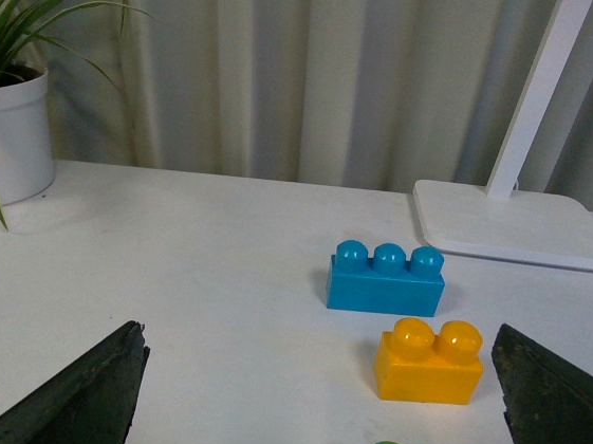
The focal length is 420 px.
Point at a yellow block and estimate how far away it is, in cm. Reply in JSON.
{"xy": [430, 364], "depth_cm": 28.5}
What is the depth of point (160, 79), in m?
0.609
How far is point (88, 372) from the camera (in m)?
0.078
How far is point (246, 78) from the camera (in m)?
0.591
